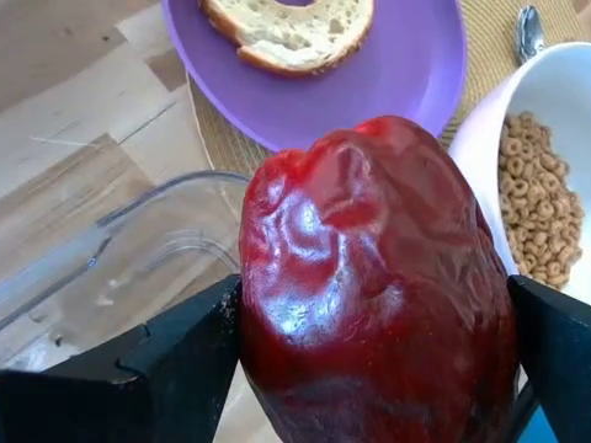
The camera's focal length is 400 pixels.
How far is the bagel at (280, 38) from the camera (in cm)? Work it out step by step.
Actual span ≈ 8.0 cm
Edges: (227, 38), (365, 38)
Span in the image = 365 − 227 = 138 px
Depth = focal length × actual span ÷ span in the image = 400 × 8.0 ÷ 138 = 23.2 cm
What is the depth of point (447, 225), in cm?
8.8
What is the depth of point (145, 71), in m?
0.21
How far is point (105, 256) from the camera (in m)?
0.20
